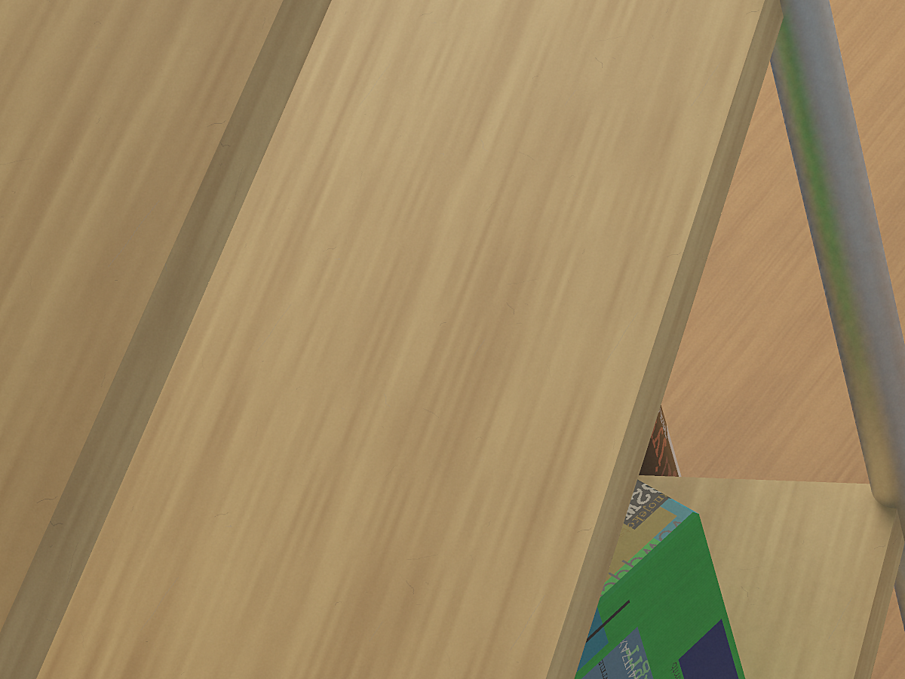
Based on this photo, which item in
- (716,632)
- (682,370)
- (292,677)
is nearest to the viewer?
(292,677)

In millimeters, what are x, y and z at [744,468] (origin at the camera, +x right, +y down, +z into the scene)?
(87, 38, 1149)

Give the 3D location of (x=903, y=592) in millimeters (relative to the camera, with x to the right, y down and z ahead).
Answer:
(106, 59, 910)

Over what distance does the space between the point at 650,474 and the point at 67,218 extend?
0.51m

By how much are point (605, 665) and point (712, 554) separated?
96 mm

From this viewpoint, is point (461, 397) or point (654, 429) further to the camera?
point (654, 429)

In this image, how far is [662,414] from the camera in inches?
40.75

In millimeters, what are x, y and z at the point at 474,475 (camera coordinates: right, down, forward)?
(4, 25, 698)

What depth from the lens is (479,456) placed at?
0.70 m

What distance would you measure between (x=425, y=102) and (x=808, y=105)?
84mm

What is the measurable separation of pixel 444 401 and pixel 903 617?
238mm

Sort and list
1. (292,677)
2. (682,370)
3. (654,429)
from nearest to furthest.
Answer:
1. (292,677)
2. (654,429)
3. (682,370)

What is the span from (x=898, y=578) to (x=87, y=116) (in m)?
0.41

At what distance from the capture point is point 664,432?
1032 mm

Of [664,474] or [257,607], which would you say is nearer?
[257,607]

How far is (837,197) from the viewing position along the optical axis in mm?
822

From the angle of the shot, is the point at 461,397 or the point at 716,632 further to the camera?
the point at 716,632

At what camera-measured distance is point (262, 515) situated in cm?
70.4

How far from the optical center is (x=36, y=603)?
0.48m

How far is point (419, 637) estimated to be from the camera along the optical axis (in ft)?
2.21

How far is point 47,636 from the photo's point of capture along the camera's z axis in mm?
481

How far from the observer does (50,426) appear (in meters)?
0.49

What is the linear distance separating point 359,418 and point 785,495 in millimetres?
207
